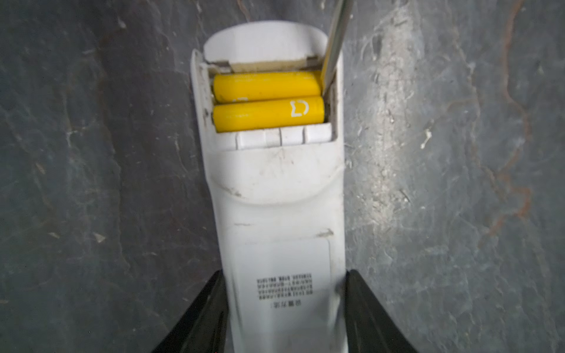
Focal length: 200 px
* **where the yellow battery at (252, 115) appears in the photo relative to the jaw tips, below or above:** above
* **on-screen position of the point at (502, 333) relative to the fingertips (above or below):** below
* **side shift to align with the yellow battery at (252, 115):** 1.2 centimetres to the left
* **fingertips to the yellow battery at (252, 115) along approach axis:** 1.4 centimetres
